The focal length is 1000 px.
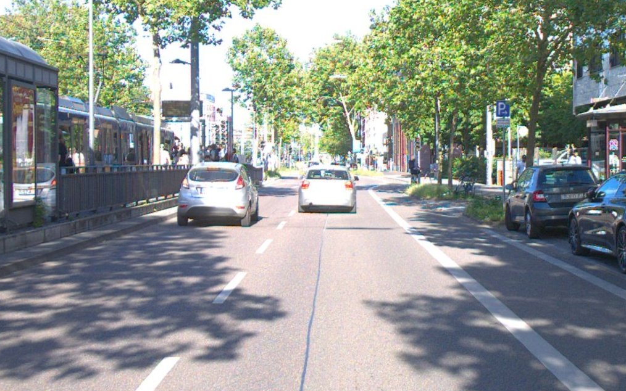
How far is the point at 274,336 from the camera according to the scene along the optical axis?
8.92 m

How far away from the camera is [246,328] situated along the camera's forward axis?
31.0 feet

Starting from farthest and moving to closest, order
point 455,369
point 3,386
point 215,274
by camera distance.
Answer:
point 215,274 > point 455,369 > point 3,386

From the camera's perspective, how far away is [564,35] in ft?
80.2

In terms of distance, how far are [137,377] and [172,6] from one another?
78.0 feet

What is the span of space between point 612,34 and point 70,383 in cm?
1982

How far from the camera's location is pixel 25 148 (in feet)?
52.0

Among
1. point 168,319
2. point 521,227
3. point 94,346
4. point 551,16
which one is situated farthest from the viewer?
point 551,16

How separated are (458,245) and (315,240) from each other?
2.93 metres

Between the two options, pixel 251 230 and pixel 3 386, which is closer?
pixel 3 386

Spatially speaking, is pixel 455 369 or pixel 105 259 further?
pixel 105 259

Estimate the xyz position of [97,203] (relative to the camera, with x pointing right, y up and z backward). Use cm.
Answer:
(-440, -14, -2064)

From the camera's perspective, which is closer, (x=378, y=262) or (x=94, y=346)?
(x=94, y=346)

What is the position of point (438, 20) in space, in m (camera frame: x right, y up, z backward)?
(3.33, 4.45, -26.28)

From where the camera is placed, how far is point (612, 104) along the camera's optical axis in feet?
173

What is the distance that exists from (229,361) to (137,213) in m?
16.6

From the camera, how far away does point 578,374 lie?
24.4ft

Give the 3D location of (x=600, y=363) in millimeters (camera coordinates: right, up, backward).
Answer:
(2286, -1271, -7856)

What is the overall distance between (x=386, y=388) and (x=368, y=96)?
42688 mm

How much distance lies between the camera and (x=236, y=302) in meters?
11.1

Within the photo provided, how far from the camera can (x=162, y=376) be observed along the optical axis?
7266mm

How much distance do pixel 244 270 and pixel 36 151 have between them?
4.53 metres

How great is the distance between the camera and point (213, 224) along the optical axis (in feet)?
79.9
